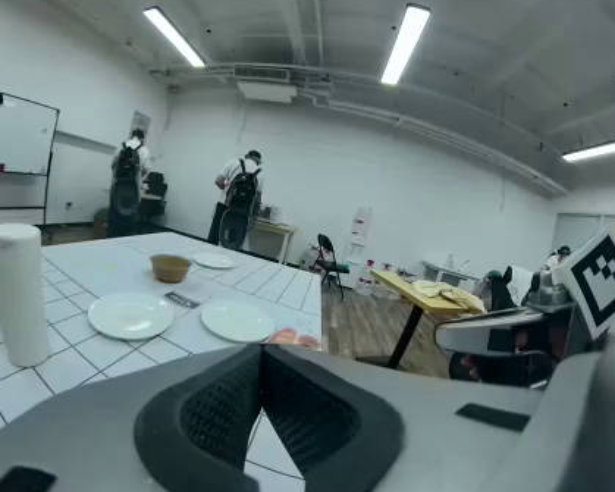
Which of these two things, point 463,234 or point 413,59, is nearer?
point 413,59

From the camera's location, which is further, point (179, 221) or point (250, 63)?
point (179, 221)

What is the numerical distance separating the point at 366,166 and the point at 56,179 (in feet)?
16.212

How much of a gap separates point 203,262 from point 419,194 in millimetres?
3916

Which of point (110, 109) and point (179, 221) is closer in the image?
point (110, 109)

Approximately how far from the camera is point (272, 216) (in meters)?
3.107

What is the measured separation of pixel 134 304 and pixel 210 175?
4097mm

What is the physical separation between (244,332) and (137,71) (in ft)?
15.821

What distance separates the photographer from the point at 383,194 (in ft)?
12.334

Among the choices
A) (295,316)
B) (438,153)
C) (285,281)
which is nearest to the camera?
(295,316)

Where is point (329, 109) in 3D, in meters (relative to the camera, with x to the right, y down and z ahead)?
(0.471, -2.425, 3.629)

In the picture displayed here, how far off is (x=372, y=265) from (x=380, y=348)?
200.5cm

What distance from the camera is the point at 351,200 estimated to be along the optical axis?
12.435 ft

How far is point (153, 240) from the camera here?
805 mm

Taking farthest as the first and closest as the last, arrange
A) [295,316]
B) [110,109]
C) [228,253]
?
[110,109] → [228,253] → [295,316]

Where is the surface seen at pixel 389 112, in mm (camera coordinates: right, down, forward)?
(1313, -1985, 3051)

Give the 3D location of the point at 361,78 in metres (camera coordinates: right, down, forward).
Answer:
(0.955, -2.583, 3.002)

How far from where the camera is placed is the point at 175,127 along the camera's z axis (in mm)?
3733

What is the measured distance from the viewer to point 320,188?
3796 mm

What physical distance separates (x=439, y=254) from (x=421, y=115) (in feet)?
7.995

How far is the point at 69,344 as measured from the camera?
0.191 m

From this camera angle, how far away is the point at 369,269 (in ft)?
12.307

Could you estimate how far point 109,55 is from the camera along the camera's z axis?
187.6 cm
